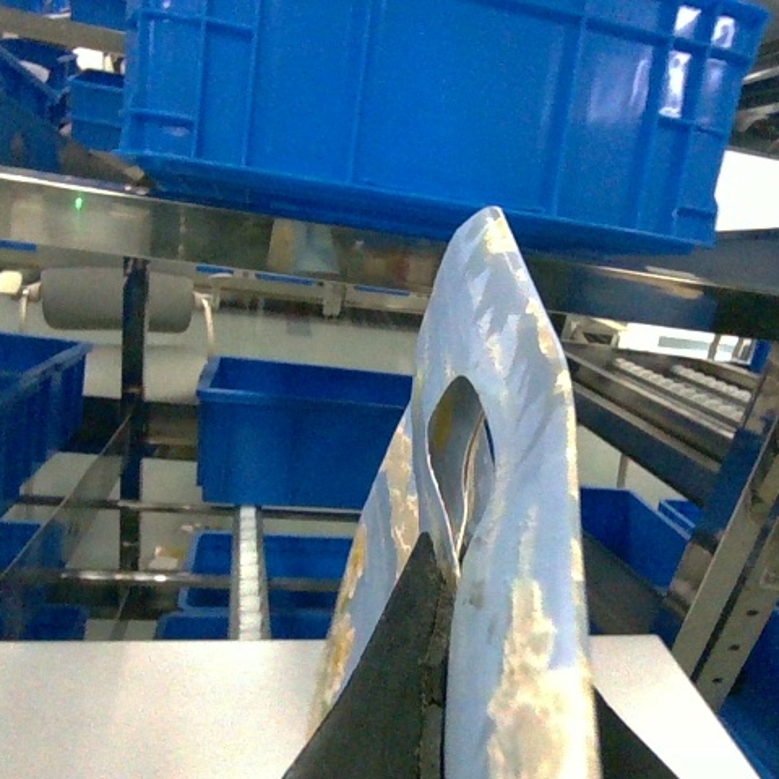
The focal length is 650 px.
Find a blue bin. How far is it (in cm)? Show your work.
Pixel: (390, 114)
Endpoints: (124, 126), (731, 126)
Apparent size = 731 - 124 = 607 px
True size: about 40.7 cm
Depth = focal length * true size / apparent size = 650 * 40.7 / 607 = 43.6 cm
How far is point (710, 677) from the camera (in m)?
0.728
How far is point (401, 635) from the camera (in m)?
0.073
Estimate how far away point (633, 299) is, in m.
0.463
